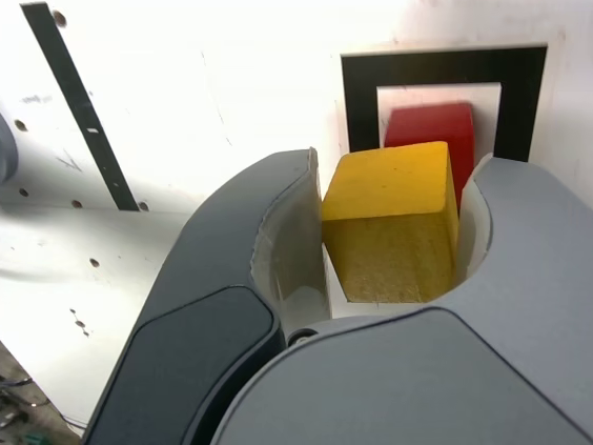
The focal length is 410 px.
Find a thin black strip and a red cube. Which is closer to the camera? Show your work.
Thin black strip: pixel (38, 14), depth ≈ 24.2 cm
Red cube: pixel (446, 121), depth ≈ 19.8 cm
Compare the depths: 19.8 < 24.2
Closer: red cube
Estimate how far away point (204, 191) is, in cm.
28.8
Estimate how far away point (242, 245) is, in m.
0.084
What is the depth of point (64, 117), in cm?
28.2
